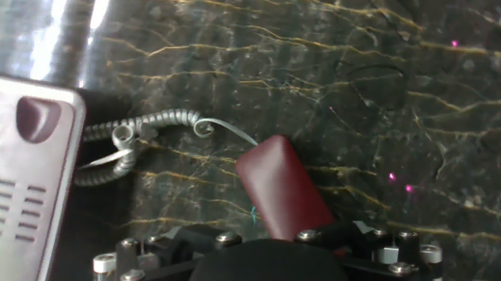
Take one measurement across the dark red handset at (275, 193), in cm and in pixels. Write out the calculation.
True size ~ 4.6 cm
Edge pixels: (254, 206), (308, 176)
Size in pixels = sqrt((308 - 254)**2 + (206 - 176)**2) = 62 px
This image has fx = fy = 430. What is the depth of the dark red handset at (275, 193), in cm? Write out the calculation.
Depth = focal length * true size / size in pixels = 430 * 4.6 / 62 = 31.9 cm
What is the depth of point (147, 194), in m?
0.353
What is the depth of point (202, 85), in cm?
35.0
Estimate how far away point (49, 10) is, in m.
0.359
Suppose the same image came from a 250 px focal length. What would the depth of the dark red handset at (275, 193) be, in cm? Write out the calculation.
Depth = focal length * true size / size in pixels = 250 * 4.6 / 62 = 18.5 cm
